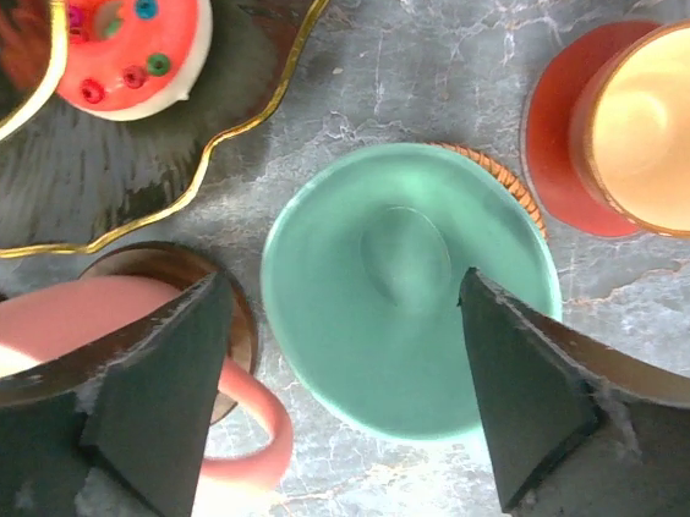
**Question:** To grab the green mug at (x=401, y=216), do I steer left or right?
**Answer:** The lateral correction needed for the green mug at (x=401, y=216) is to the right.

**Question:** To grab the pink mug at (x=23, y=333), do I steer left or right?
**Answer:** The lateral correction needed for the pink mug at (x=23, y=333) is to the left.

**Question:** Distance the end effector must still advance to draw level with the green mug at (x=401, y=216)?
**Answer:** To be level with the green mug at (x=401, y=216), the gripper must still advance 0.057 m.

